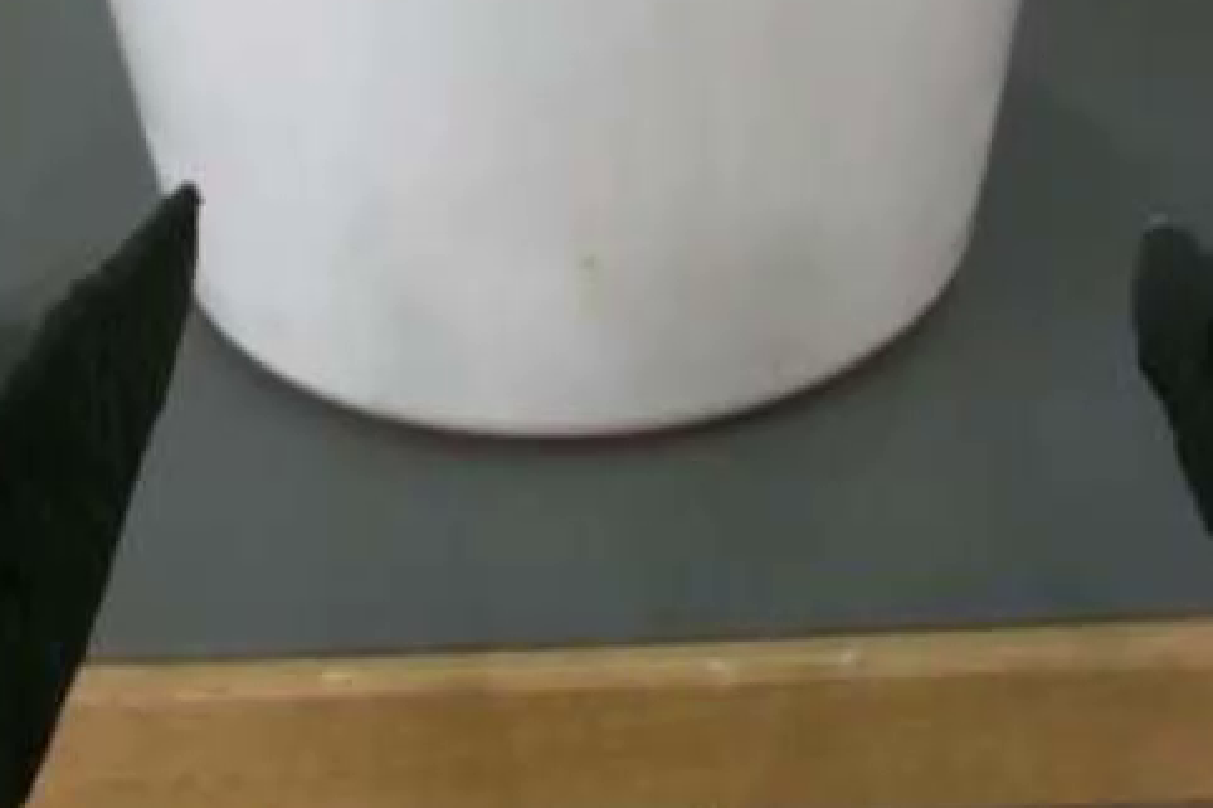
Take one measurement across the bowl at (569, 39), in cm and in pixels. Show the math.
True size ≈ 17.7 cm
Edge pixels: (117, 39), (1012, 39)
Size in pixels = 1012 − 117 = 895 px
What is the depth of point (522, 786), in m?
0.198
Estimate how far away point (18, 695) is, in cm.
9.4
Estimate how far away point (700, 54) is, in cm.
20.3
